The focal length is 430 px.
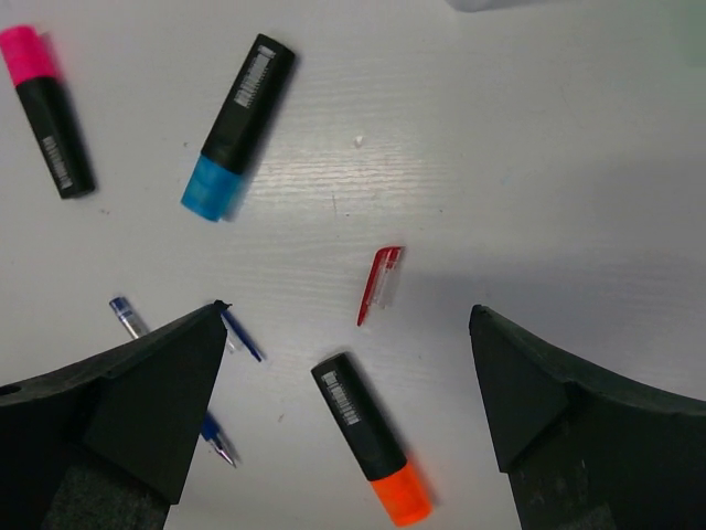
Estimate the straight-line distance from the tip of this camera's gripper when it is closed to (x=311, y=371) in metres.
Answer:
0.113

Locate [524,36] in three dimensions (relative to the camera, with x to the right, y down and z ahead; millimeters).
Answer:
(78, -108, 206)

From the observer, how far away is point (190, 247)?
270 millimetres

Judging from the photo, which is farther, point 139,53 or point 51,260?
point 51,260

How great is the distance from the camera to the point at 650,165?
20.0 cm

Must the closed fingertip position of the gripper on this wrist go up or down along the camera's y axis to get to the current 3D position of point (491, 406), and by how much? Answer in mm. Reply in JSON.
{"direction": "down", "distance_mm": 23}

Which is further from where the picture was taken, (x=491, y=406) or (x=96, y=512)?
(x=491, y=406)

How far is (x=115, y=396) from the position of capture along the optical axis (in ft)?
0.279

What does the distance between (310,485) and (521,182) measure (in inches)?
8.73

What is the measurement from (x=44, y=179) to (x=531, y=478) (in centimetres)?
33.7

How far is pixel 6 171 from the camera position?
0.979 feet

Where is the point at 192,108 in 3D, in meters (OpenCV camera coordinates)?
(-0.101, -0.091, 0.255)

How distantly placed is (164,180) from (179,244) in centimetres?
4.0

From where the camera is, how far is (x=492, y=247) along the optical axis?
0.735 feet

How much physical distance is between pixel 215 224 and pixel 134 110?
8.8 cm

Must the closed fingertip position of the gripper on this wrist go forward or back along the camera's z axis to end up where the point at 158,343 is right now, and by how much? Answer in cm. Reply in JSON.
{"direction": "back", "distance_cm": 4.4}

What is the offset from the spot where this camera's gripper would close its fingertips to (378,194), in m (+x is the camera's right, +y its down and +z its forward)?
(0.015, -0.055, 0.086)

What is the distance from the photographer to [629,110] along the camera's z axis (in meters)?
0.199

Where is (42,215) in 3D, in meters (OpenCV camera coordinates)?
(-0.222, -0.032, 0.296)

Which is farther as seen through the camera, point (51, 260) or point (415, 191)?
point (51, 260)

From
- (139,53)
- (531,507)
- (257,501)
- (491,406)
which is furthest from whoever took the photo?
(257,501)

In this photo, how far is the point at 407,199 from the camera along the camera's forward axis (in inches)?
9.11

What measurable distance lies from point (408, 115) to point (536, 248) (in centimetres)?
9.5

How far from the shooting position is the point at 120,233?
282mm

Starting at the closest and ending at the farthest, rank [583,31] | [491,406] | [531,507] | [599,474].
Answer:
[599,474], [531,507], [491,406], [583,31]

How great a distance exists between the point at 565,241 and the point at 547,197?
2.4 centimetres

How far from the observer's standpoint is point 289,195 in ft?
0.813
